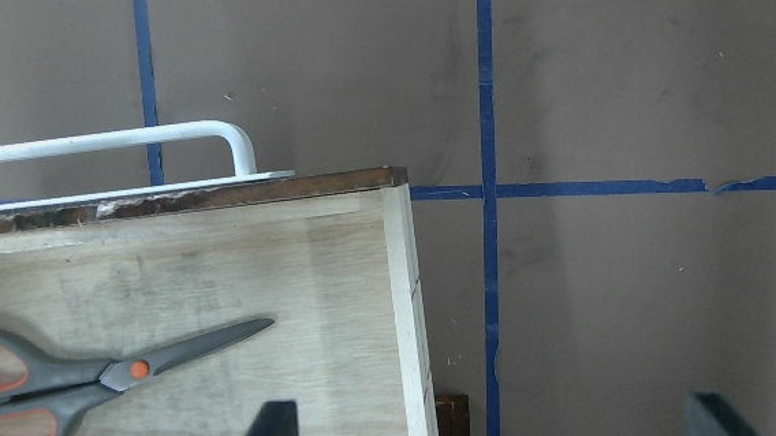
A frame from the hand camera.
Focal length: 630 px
| the white bar handle lateral side | left |
| axial distance tip to the white bar handle (inches) | 6.5 |
| the scissors from gripper fingertips (inches) | 12.3 |
